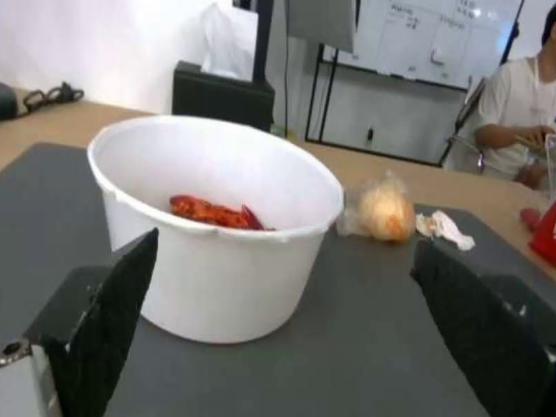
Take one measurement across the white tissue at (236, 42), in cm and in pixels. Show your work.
Actual span ≈ 9.8 cm
Opposite edges: (205, 39), (256, 44)
Span in the image = √((256 − 205)² + (44 − 39)²) = 51 px
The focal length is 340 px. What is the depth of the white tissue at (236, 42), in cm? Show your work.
Depth = focal length × actual span ÷ span in the image = 340 × 9.8 ÷ 51 = 65.3 cm
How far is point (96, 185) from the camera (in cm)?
44.4
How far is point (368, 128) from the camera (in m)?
3.06
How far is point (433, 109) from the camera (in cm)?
306.2
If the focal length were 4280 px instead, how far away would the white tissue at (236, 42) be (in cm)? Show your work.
Depth = focal length × actual span ÷ span in the image = 4280 × 9.8 ÷ 51 = 822.4 cm
